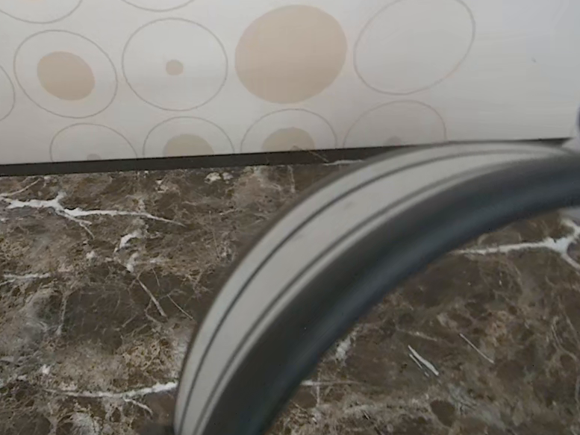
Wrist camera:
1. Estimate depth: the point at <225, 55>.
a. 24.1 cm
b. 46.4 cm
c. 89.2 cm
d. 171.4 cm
b
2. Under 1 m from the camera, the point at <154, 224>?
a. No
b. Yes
b
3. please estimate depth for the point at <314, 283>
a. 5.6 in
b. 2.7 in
b
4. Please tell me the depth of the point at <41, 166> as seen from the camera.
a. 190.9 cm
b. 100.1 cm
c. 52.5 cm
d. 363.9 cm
c
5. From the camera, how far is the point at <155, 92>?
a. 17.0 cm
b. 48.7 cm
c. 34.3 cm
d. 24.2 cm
b
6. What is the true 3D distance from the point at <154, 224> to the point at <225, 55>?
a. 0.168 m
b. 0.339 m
a
